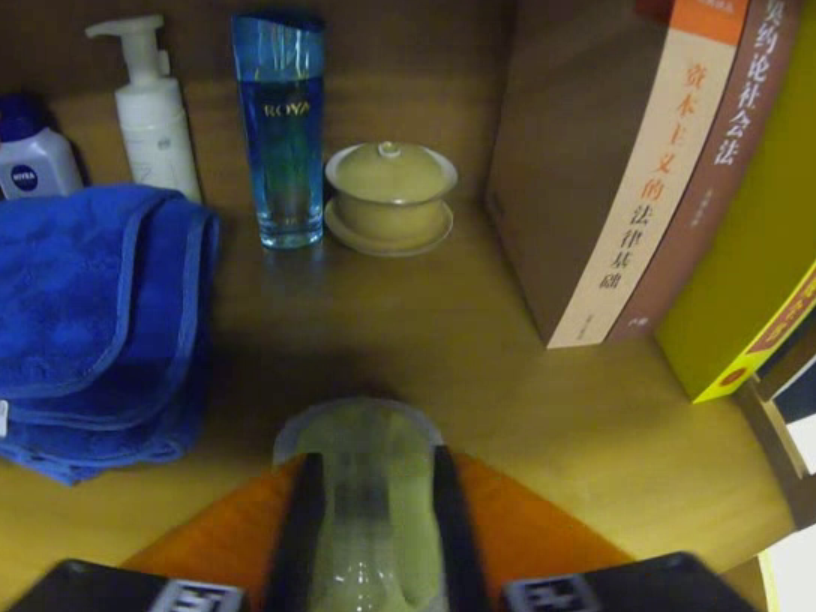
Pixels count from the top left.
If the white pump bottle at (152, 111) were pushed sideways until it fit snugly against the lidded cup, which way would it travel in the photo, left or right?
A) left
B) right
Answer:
B)
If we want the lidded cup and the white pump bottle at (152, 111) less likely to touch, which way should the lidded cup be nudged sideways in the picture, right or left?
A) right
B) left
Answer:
A)
